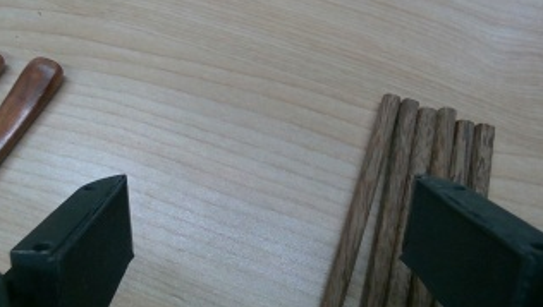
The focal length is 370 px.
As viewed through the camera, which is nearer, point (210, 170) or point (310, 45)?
point (210, 170)

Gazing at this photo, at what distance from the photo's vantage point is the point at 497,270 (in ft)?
0.22

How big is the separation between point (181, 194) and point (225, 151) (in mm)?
24

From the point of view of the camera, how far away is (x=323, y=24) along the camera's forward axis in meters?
0.17

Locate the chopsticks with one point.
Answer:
[396, 249]

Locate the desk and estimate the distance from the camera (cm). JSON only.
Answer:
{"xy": [243, 69], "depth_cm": 16.0}

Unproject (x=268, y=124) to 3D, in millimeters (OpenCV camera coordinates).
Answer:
(-1, -11, 149)

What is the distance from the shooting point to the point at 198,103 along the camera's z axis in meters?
0.15

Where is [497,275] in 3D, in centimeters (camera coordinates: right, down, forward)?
(3.9, 2.1, 6.7)

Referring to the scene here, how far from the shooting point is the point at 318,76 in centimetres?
16.2

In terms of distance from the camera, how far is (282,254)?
0.13 metres

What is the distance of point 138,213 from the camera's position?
0.13 metres

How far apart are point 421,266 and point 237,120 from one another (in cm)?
8.7

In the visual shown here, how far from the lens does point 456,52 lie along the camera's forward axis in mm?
173

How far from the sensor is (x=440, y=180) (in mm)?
89

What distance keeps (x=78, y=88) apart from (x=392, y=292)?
0.465 feet

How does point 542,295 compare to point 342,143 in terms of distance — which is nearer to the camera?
point 542,295

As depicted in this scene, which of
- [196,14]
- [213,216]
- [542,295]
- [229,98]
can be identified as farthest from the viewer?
[196,14]

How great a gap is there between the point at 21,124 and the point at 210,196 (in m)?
0.08
